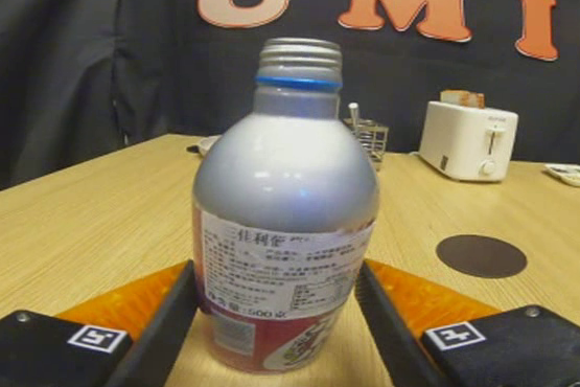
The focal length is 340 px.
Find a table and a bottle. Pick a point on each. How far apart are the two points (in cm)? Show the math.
Table: at (61, 240), depth ≈ 32.0 cm
Bottle: at (283, 208), depth ≈ 10.9 cm
Gap in the image plane ≈ 25.4 cm
Depth gap = 32.0 − 10.9 = 21.1 cm
Total distance = √(gap in the image plane² + depth gap²) = √(25.4² + 21.1²) = 33.0 cm
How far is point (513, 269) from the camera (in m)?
0.27
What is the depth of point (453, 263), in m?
0.30
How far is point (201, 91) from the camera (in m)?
1.06
